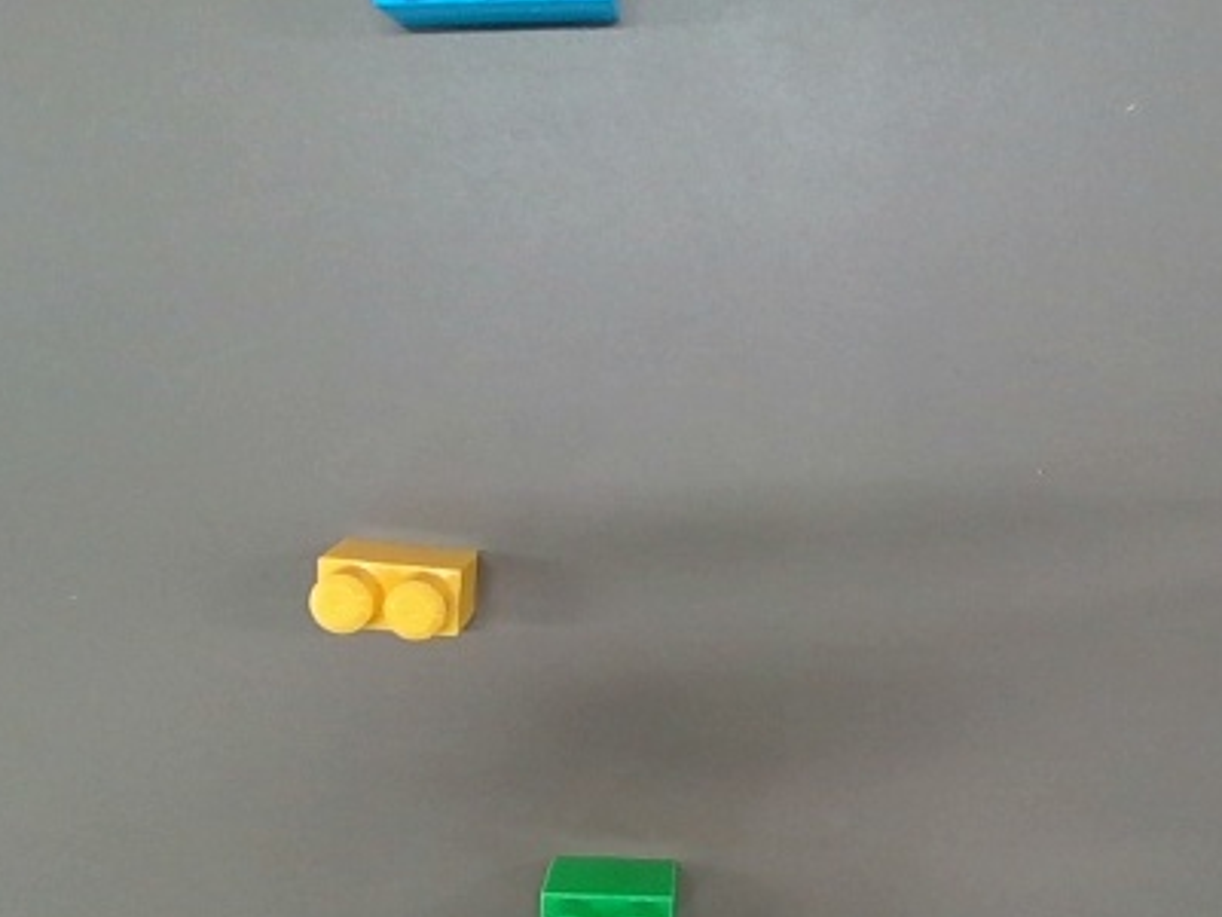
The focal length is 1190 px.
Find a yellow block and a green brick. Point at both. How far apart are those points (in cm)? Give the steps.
Yellow block: pixel (410, 594), depth ≈ 51.1 cm
Green brick: pixel (609, 903), depth ≈ 55.9 cm
Difference in the image plane ≈ 16.8 cm
Depth difference = 55.9 - 51.1 = 4.8 cm
Total distance = sqrt(difference in the image plane^2 + depth difference^2) = sqrt(16.8^2 + 4.8^2) = 17.5 cm
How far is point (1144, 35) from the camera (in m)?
0.514
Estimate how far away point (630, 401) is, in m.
0.542
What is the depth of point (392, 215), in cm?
51.8
